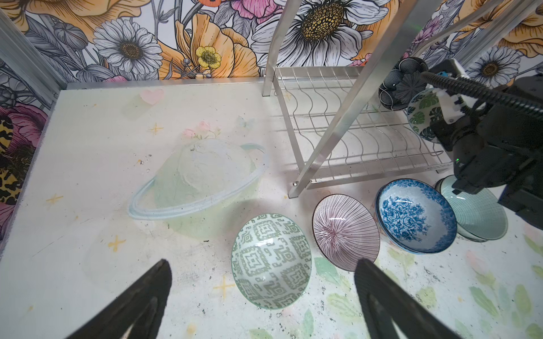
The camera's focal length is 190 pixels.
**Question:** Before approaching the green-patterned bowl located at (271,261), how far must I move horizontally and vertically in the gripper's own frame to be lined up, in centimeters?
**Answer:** right by 1.5 cm; down by 19.1 cm

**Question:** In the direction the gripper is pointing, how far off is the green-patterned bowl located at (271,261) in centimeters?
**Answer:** roughly 15.3 cm

